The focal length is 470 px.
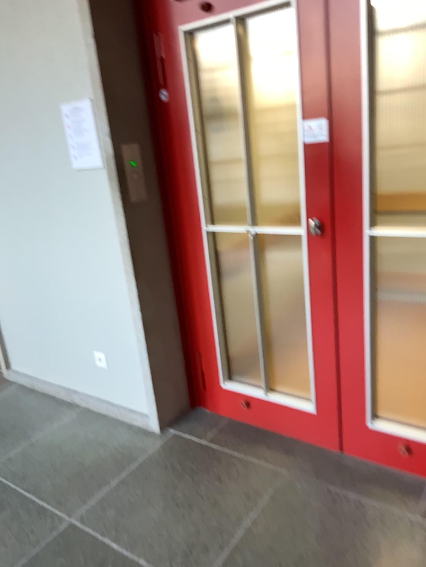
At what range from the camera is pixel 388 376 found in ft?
9.66

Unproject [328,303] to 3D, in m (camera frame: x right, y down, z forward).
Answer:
(0.49, 0.09, 2.00)

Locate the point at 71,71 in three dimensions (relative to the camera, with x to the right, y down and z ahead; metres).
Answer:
(-0.65, -0.97, 2.15)

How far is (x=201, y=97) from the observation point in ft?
7.95

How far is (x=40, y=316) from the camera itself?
9.66ft

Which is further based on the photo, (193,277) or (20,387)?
(20,387)

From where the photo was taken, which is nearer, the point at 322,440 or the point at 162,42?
the point at 162,42

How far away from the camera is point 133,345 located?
2459 mm

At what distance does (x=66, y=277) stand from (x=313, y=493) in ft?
5.55

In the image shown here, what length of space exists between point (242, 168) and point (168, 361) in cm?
113

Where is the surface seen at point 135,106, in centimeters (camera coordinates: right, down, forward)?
(-36, -80, 215)

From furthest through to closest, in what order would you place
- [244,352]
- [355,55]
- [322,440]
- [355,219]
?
[244,352] > [322,440] > [355,219] > [355,55]

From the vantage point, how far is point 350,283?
191 cm

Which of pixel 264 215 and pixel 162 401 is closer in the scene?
pixel 264 215

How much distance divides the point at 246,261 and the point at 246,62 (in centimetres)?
111

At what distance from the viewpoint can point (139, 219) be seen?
2.25 metres

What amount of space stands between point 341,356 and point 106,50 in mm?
1663

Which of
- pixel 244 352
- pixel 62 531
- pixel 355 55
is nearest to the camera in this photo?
pixel 355 55

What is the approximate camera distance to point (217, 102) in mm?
2494

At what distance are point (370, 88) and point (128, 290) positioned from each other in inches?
54.6

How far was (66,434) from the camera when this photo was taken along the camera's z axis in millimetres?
2629

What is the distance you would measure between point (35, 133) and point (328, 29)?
5.04ft

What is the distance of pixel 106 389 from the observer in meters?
2.76
